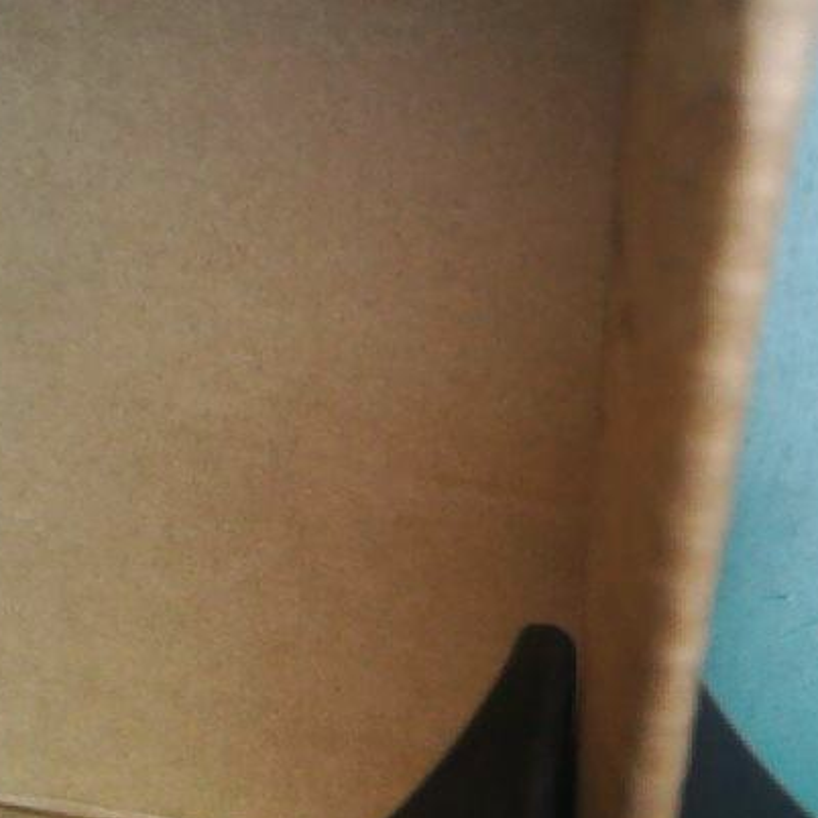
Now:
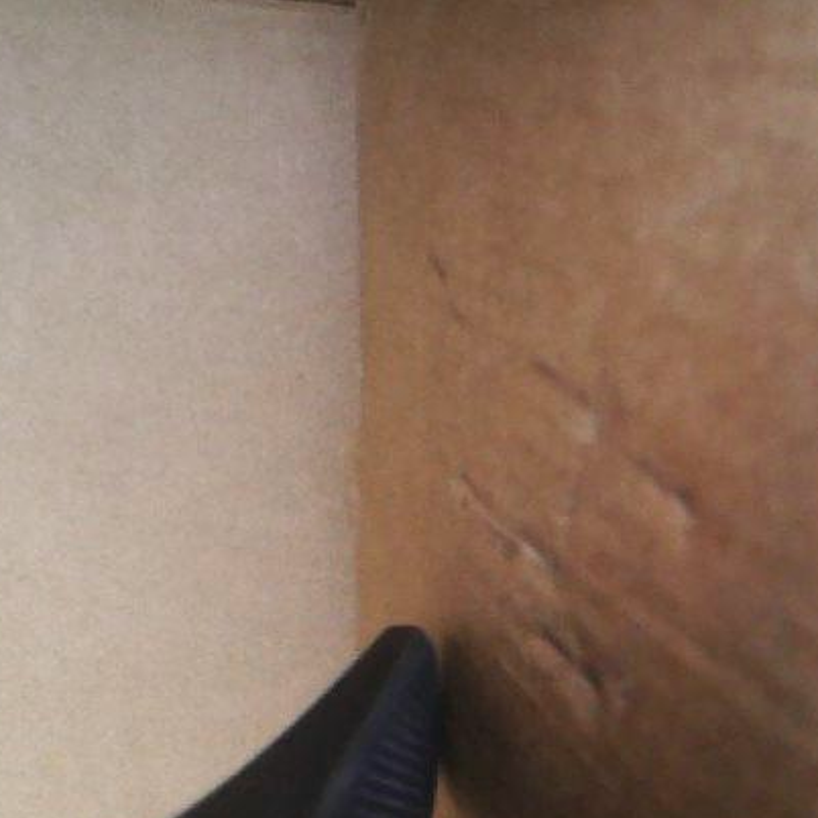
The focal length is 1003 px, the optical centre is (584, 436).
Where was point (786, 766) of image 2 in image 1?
on the gripper
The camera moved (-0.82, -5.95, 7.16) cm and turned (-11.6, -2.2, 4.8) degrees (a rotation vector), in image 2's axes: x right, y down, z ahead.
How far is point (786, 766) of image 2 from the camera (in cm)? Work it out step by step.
In image 1: it moves with the camera, so can't triangulate
Estimated depth ≈ 7.5 cm
